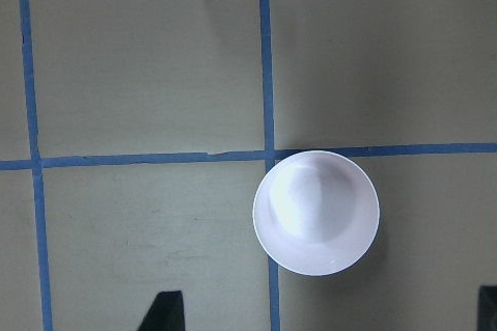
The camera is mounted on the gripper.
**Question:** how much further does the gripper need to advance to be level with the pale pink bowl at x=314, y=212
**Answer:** approx. 0.328 metres

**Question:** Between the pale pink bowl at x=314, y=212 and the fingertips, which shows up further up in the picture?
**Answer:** the pale pink bowl at x=314, y=212

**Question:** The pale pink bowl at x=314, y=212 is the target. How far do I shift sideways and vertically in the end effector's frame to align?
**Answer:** 0.010 metres to the right; 0.068 metres down

